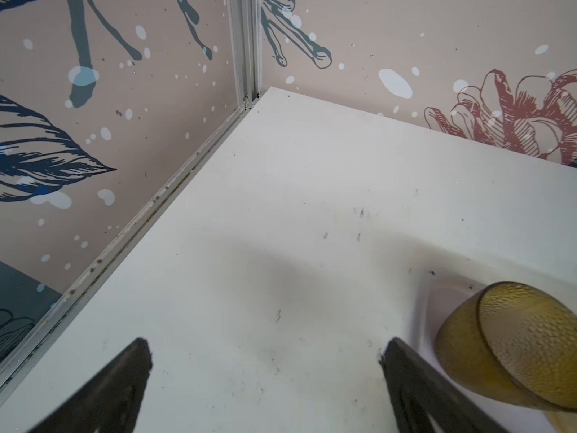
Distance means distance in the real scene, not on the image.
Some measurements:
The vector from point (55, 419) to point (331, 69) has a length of 50 cm.
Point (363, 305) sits 26 cm from the camera.
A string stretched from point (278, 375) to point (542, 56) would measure 49 cm.
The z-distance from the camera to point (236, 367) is 22 cm.
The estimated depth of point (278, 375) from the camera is 22 cm.
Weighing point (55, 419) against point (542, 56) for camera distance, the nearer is point (55, 419).
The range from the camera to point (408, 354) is 9 cm.
